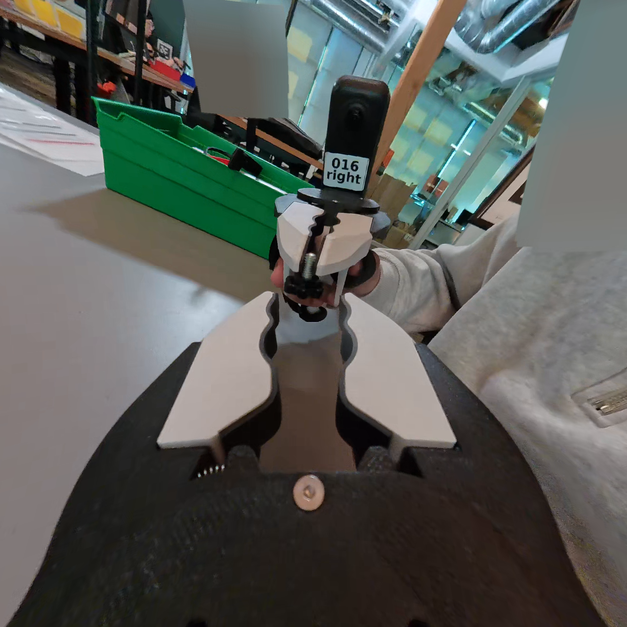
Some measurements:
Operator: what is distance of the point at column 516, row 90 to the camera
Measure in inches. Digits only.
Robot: 114.0
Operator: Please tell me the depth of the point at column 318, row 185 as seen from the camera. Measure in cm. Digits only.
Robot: 173.0
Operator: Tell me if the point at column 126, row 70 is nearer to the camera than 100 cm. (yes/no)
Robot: no
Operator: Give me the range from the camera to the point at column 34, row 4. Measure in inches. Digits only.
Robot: 64.5
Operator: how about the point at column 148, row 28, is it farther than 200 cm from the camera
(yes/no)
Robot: yes
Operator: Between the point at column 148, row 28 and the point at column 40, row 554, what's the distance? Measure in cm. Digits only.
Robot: 484.1
